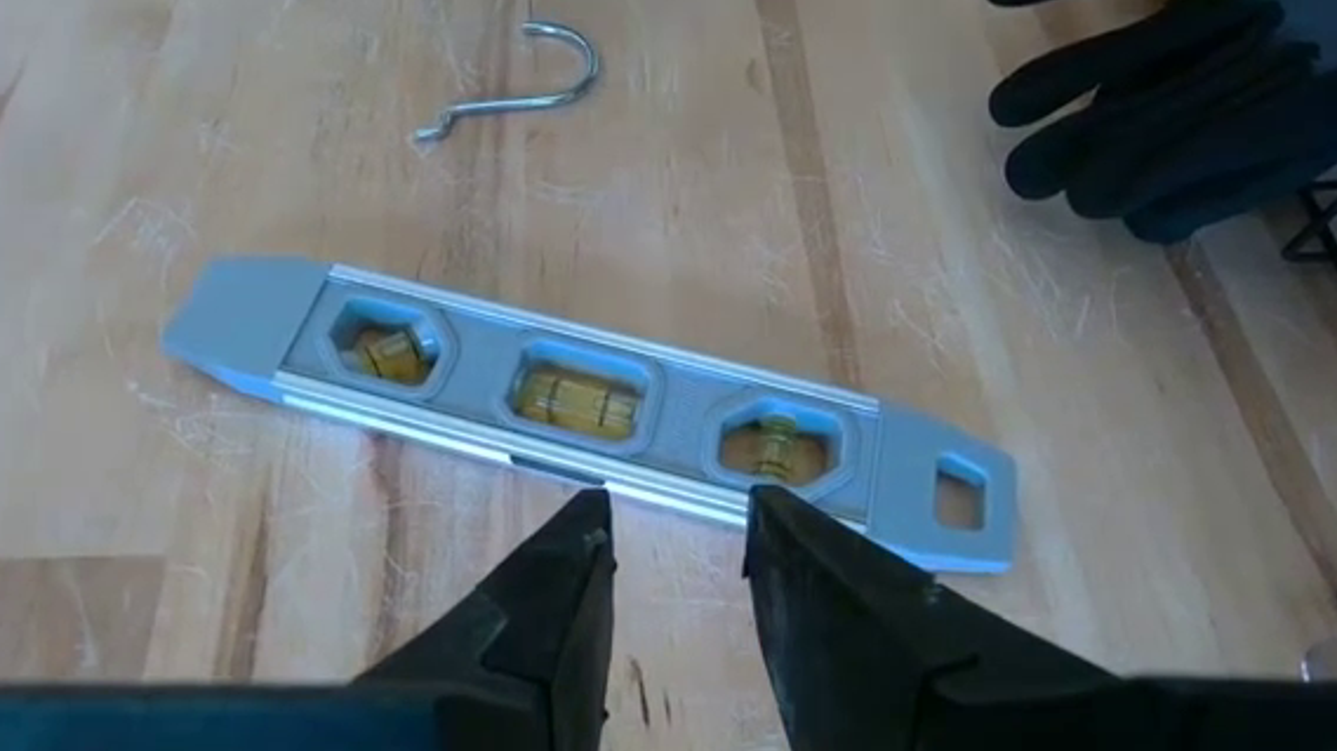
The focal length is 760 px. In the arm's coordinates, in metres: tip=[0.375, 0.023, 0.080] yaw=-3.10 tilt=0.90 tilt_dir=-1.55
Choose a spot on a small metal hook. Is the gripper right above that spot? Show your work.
Small metal hook: at (537, 29)
Where the gripper would land: (642, 654)
Gap right in the image: about -0.035 m
Gap up in the image: about 0.223 m
Image right, in the arm's axes = (cos(yaw), sin(yaw)) = (cos(-3.10), sin(-3.10)) = (-0.999, -0.042)
Image up, in the arm's axes = (-sin(yaw), cos(yaw)) = (0.042, -0.999)
Move = gap right * image right + gap up * image up = -0.035 * (-0.999, -0.042) + 0.223 * (0.042, -0.999) = (0.044, -0.221) m
Target = tip + move = (0.375, 0.023) + (0.044, -0.221) = (0.419, -0.198) m
Length of the move = sqrt(0.044^2 + (-0.221)^2) = 0.225 m
Lined up (within 0.02 m)? 0.225 >= 0.02, so no
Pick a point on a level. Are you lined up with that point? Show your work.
Level: at (594, 406)
Where the gripper would land: (642, 654)
Gap right in the image: about -0.012 m
Gap up in the image: about 0.061 m
Image right, in the arm's axes = (cos(yaw), sin(yaw)) = (cos(-3.10), sin(-3.10)) = (-0.999, -0.042)
Image up, in the arm's axes = (-sin(yaw), cos(yaw)) = (0.042, -0.999)
Move = gap right * image right + gap up * image up = -0.012 * (-0.999, -0.042) + 0.061 * (0.042, -0.999) = (0.015, -0.060) m
Target = tip + move = (0.375, 0.023) + (0.015, -0.060) = (0.390, -0.037) m
Length of the move = sqrt(0.015^2 + (-0.060)^2) = 0.062 m
Lined up (within 0.02 m)? 0.062 >= 0.02, so no
